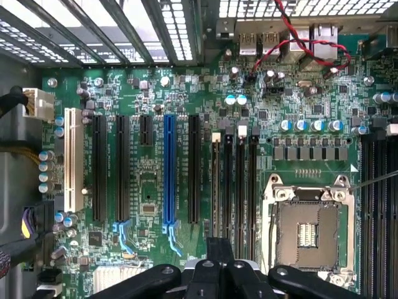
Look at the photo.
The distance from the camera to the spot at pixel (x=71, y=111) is 20 cm.
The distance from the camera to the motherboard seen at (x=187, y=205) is 21 cm.
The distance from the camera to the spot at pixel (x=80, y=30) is 15 cm.
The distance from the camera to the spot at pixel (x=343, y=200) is 20 cm.
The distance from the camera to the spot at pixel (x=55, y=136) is 21 cm.
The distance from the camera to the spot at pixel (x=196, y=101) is 21 cm.
